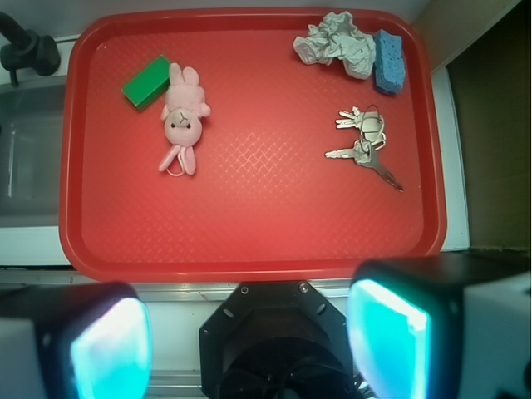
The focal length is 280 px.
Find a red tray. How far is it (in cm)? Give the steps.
Pixel: (250, 242)
Opposite edges: (63, 145), (438, 145)
Size in the image = 438 − 63 = 375 px
Real size ≈ 42.0 cm
Distance from the camera = focal length × real size / size in the image = 280 × 42.0 / 375 = 31.4 cm
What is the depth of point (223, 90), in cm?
31.5
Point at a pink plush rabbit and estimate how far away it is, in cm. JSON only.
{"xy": [184, 116], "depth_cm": 28.6}
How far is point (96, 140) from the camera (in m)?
0.308
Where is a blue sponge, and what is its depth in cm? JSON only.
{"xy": [389, 61], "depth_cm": 30.4}
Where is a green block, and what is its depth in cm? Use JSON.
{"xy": [146, 82], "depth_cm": 30.5}
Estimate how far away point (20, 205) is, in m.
0.308
